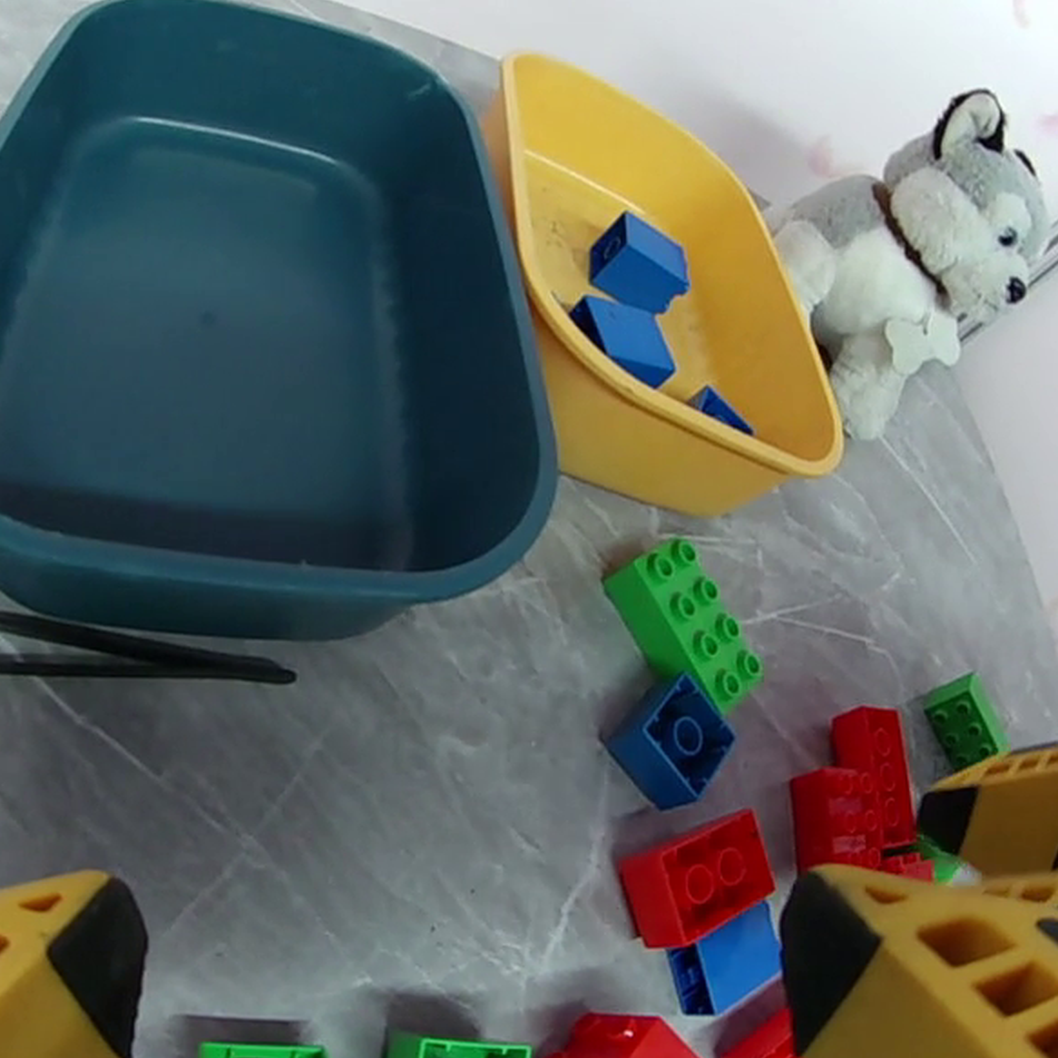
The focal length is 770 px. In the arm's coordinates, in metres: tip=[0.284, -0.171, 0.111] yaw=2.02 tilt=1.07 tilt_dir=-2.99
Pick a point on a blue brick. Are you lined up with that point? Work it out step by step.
Blue brick: pixel (672, 743)
Spot straight below the gripper: (278, 922)
Error right in the picture ≈ 0.117 m
Error up in the picture ≈ 0.059 m
Picture right, in the arm's axes = (cos(yaw), sin(yaw)) = (cos(2.02), sin(2.02)) = (-0.434, 0.901)
Picture up, in the arm's axes = (-sin(yaw), cos(yaw)) = (-0.901, -0.434)
Move = error right × picture right + error up × picture up = 0.117 × (-0.434, 0.901) + 0.059 × (-0.901, -0.434) = (-0.104, 0.080) m
Goal = tip + move = (0.284, -0.171) + (-0.104, 0.080) = (0.180, -0.091) m
Length of the move = √((-0.104)² + 0.080²) = 0.131 m
Lined up (within 0.02 m)? 0.131 ≥ 0.02, so no
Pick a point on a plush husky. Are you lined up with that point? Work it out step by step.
Plush husky: pixel (924, 247)
Spot straight below the gripper: (278, 922)
Error right in the picture ≈ 0.274 m
Error up in the picture ≈ 0.311 m
Picture right, in the arm's axes = (cos(yaw), sin(yaw)) = (cos(2.02), sin(2.02)) = (-0.434, 0.901)
Picture up, in the arm's axes = (-sin(yaw), cos(yaw)) = (-0.901, -0.434)
Move = error right × picture right + error up × picture up = 0.274 × (-0.434, 0.901) + 0.311 × (-0.901, -0.434) = (-0.399, 0.112) m
Goal = tip + move = (0.284, -0.171) + (-0.399, 0.112) = (-0.115, -0.059) m
Length of the move = √((-0.399)² + 0.112²) = 0.414 m
Lined up (within 0.02 m)? 0.414 ≥ 0.02, so no
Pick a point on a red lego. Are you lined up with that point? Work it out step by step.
Red lego: pixel (692, 884)
Spot straight below the gripper: (278, 922)
Error right in the picture ≈ 0.127 m
Error up in the picture ≈ 0.012 m
Picture right, in the arm's axes = (cos(yaw), sin(yaw)) = (cos(2.02), sin(2.02)) = (-0.434, 0.901)
Picture up, in the arm's axes = (-sin(yaw), cos(yaw)) = (-0.901, -0.434)
Move = error right × picture right + error up × picture up = 0.127 × (-0.434, 0.901) + 0.012 × (-0.901, -0.434) = (-0.066, 0.109) m
Goal = tip + move = (0.284, -0.171) + (-0.066, 0.109) = (0.218, -0.062) m
Length of the move = √((-0.066)² + 0.109²) = 0.127 m
Lined up (within 0.02 m)? 0.127 ≥ 0.02, so no
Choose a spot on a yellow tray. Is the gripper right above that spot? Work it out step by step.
Yellow tray: pixel (581, 153)
Spot straight below the gripper: (278, 922)
Error right in the picture ≈ 0.112 m
Error up in the picture ≈ 0.381 m
Picture right, in the arm's axes = (cos(yaw), sin(yaw)) = (cos(2.02), sin(2.02)) = (-0.434, 0.901)
Picture up, in the arm's axes = (-sin(yaw), cos(yaw)) = (-0.901, -0.434)
Move = error right × picture right + error up × picture up = 0.112 × (-0.434, 0.901) + 0.381 × (-0.901, -0.434) = (-0.392, -0.064) m
Goal = tip + move = (0.284, -0.171) + (-0.392, -0.064) = (-0.108, -0.235) m
Length of the move = √((-0.392)² + (-0.064)²) = 0.397 m
Lined up (within 0.02 m)? 0.397 ≥ 0.02, so no
